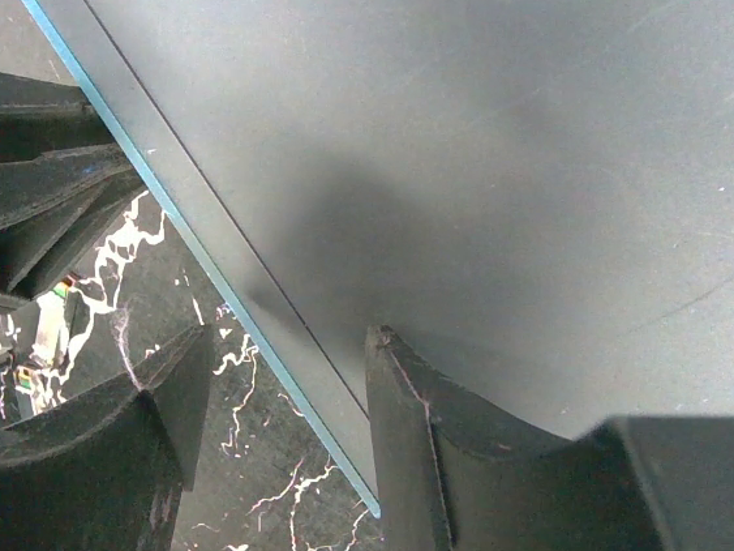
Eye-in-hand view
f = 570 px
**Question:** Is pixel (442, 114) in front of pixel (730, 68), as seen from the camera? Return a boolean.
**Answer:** False

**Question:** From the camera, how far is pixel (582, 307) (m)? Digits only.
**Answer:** 0.131

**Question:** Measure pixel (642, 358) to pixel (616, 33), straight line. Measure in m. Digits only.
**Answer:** 0.068

